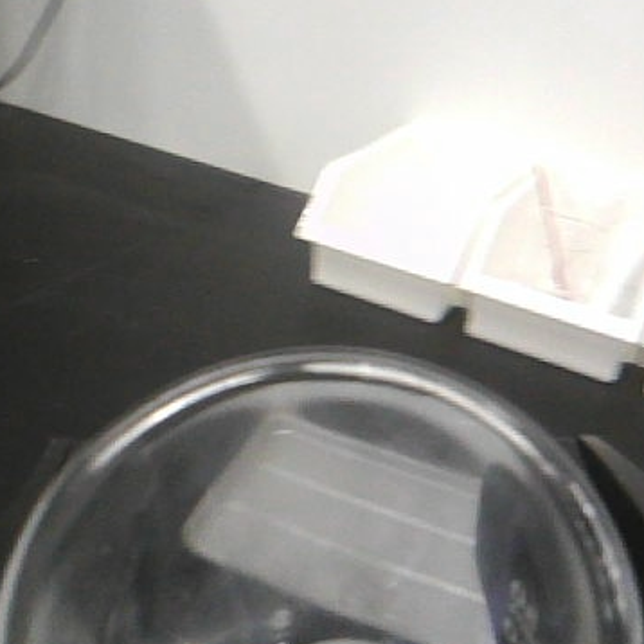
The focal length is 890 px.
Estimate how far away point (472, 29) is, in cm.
91.3
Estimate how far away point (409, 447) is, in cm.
10.9
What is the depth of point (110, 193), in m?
1.012
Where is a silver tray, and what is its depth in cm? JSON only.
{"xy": [344, 522], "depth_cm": 11.2}
